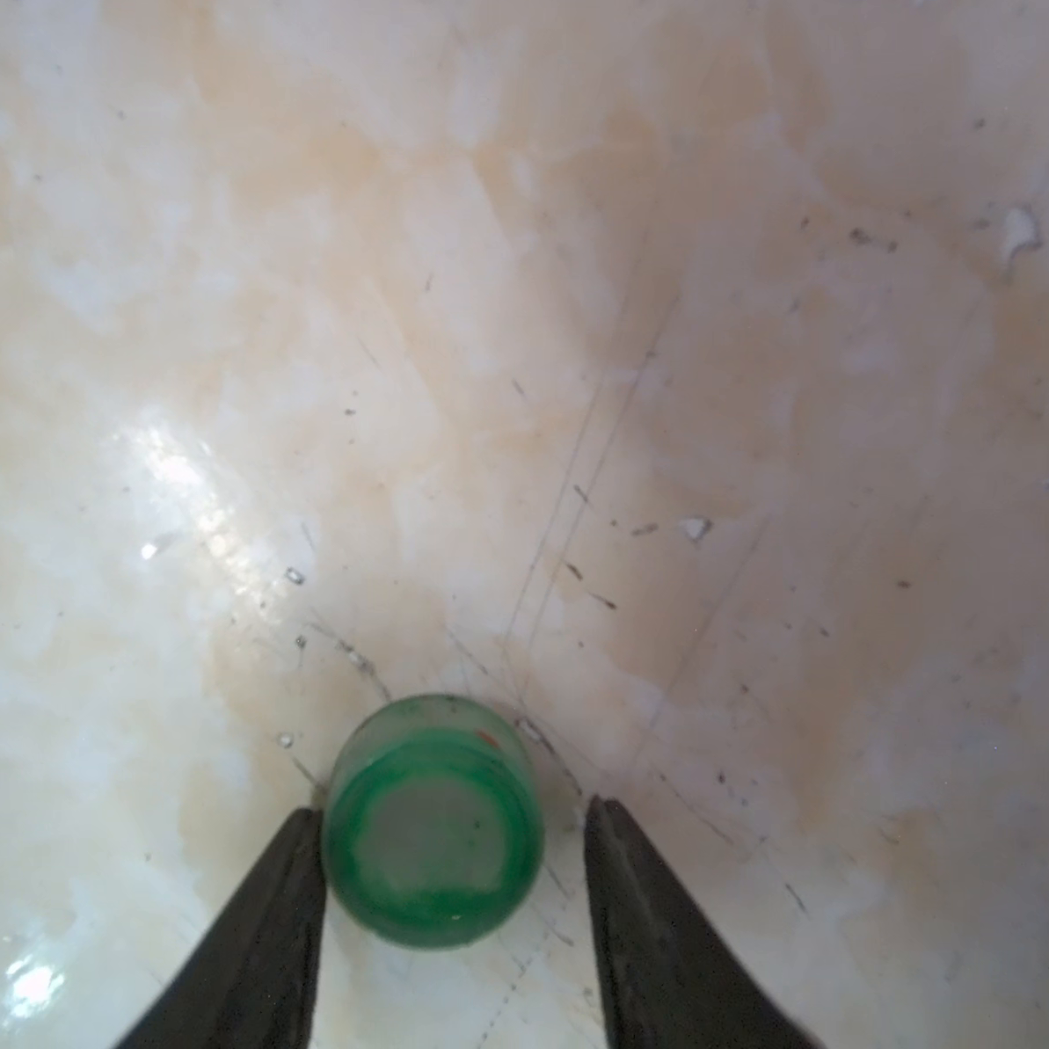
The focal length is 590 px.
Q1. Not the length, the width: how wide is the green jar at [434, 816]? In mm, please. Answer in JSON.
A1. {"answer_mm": 32}

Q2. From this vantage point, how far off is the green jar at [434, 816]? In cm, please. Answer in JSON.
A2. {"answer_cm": 8.6}

